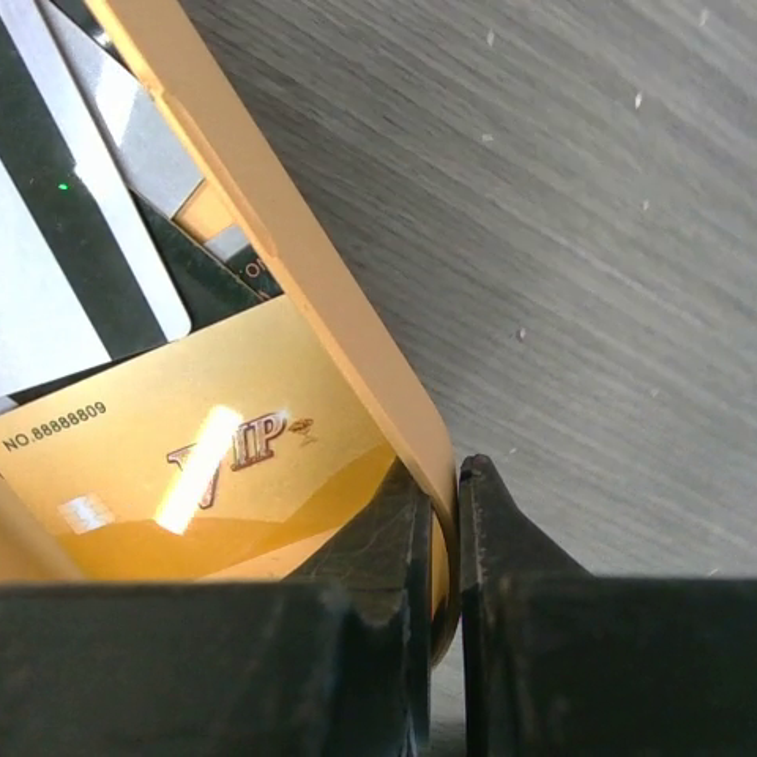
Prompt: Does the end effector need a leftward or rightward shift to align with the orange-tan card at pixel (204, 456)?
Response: Left

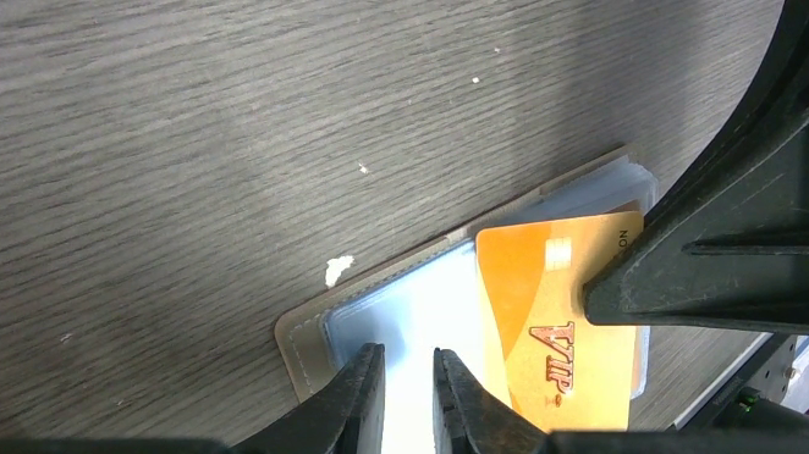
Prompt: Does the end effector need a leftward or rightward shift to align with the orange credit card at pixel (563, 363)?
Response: Right

